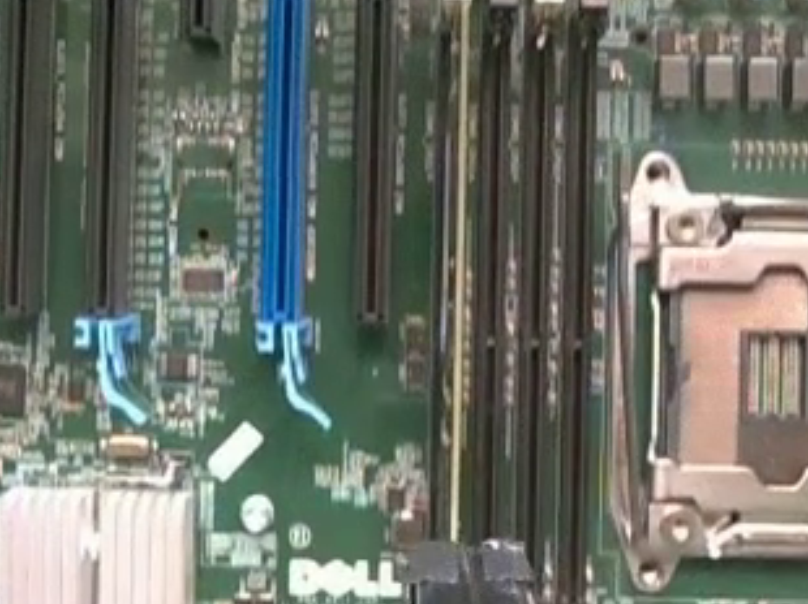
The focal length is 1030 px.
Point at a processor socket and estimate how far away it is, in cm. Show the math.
Pixel: (772, 407)
Opposite edges: (774, 199), (774, 558)
Span in the image = 558 - 199 = 359 px
Actual span ≈ 8.4 cm
Distance = focal length × actual span / span in the image = 1030 × 8.4 / 359 = 24.1 cm
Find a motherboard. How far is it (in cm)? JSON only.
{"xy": [470, 134], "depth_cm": 24.1}
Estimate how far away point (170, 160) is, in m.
0.24
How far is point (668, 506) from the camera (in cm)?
23.8
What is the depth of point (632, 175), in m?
0.24
